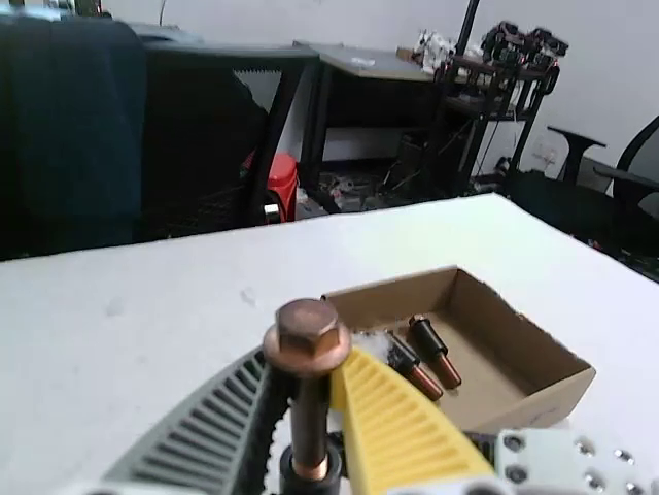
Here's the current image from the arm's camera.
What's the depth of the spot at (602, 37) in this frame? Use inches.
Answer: The camera is 83.2 inches from the spot at (602, 37).
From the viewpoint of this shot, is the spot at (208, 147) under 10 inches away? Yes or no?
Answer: No.
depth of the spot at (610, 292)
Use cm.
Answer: 53.3 centimetres from the camera.
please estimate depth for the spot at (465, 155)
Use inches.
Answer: Its depth is about 83.4 inches.
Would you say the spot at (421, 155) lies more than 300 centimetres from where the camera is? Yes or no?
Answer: No.
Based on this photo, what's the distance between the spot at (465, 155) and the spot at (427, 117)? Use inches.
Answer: Straight line: 18.5 inches.
